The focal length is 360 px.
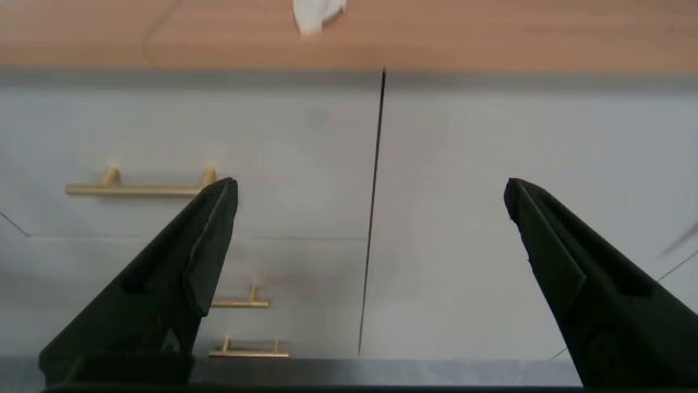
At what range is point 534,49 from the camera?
0.27 meters

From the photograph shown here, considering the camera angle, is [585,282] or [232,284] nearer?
[585,282]

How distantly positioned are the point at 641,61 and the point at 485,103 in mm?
113

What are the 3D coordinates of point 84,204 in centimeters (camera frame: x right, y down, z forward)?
(-28.9, 1.1, 39.2)

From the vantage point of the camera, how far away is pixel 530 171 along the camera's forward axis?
365 millimetres

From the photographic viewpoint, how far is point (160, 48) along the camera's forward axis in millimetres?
240

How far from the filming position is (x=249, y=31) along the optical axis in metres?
0.26

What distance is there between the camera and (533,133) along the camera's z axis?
0.32 m

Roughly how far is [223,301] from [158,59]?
0.46 metres

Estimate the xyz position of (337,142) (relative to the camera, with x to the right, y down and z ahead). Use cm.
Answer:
(-0.8, -4.8, 33.3)

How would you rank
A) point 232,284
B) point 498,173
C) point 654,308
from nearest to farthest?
point 654,308, point 498,173, point 232,284

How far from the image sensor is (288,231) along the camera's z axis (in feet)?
1.48

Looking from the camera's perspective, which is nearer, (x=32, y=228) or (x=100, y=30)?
(x=100, y=30)

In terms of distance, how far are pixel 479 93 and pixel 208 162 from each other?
254mm

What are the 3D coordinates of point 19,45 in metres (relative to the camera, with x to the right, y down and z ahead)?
(-0.216, -0.099, 0.236)

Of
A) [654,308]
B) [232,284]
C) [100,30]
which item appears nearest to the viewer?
[654,308]

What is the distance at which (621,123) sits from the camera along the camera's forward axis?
31.5 cm

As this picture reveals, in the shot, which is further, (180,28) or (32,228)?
(32,228)

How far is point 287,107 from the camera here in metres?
0.30

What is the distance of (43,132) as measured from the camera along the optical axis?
1.008 ft

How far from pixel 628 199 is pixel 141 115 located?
510mm

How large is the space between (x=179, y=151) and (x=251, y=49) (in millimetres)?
140

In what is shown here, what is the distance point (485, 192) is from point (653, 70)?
0.586ft
